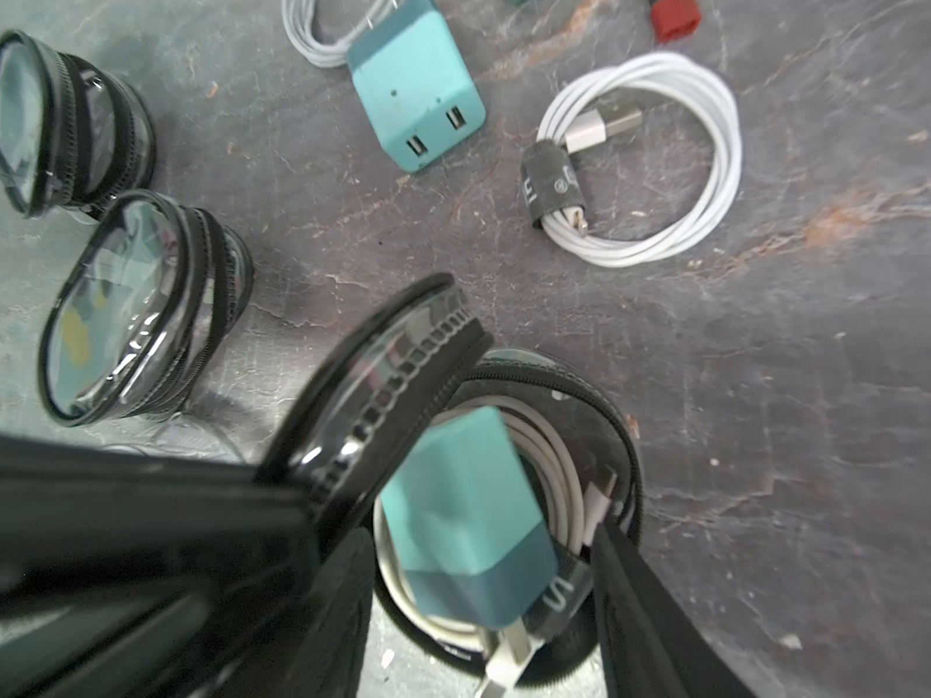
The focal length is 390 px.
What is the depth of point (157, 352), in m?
0.162
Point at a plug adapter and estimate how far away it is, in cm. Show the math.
Position in the image: (416, 98)
Edges: (363, 106), (464, 60)
Apparent span = sqrt((464 - 363)^2 + (106 - 60)^2) = 111 px
Real span ≈ 4.1 cm
Depth = focal length * real span / apparent span = 390 * 4.1 / 111 = 14.4 cm
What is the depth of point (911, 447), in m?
0.107
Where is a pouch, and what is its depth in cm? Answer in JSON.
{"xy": [368, 385], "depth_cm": 6.5}
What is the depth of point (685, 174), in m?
0.134
